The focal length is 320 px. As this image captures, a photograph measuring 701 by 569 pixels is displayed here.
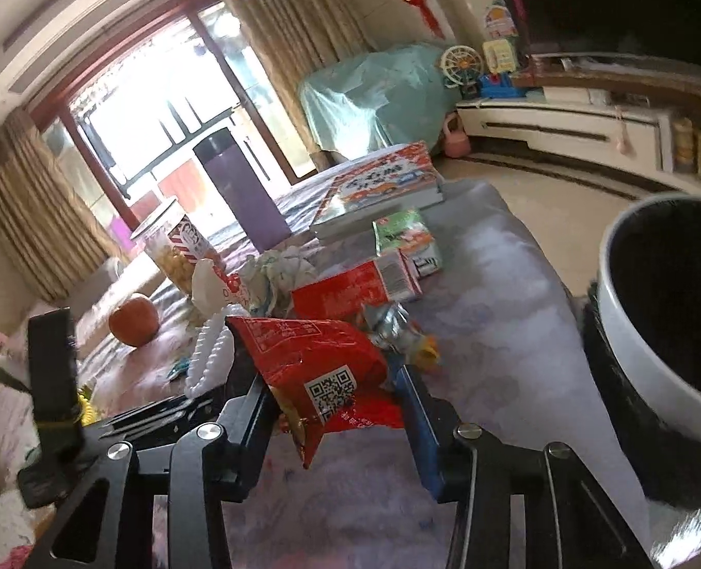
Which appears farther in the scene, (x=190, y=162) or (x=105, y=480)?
(x=190, y=162)

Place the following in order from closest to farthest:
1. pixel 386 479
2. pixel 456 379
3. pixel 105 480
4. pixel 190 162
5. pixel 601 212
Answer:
pixel 105 480 → pixel 386 479 → pixel 456 379 → pixel 601 212 → pixel 190 162

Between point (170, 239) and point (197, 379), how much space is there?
0.299 m

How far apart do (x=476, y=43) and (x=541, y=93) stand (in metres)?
0.627

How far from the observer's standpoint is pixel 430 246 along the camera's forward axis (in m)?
0.245

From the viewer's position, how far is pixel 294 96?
2.012m

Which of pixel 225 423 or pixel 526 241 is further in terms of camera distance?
pixel 526 241

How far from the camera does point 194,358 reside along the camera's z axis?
220 mm

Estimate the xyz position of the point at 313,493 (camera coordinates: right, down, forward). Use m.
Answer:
(-0.020, 0.122, 0.156)

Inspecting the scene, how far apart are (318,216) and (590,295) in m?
0.315

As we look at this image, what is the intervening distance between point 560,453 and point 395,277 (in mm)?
156

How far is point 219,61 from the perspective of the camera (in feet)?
6.038

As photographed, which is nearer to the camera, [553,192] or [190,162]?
[553,192]

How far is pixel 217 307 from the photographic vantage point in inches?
10.98

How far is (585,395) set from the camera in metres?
0.123

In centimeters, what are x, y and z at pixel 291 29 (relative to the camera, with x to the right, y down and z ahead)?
(-40.8, -190.2, 178.1)

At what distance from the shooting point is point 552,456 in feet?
0.207

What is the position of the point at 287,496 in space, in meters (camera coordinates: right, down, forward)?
(-0.037, 0.128, 0.160)

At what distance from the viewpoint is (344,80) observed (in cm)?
174.3

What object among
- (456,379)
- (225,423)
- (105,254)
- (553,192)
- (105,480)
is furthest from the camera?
(105,254)

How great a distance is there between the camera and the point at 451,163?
1.633 metres

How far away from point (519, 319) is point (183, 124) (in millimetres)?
3792

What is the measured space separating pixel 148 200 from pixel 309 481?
3.646m
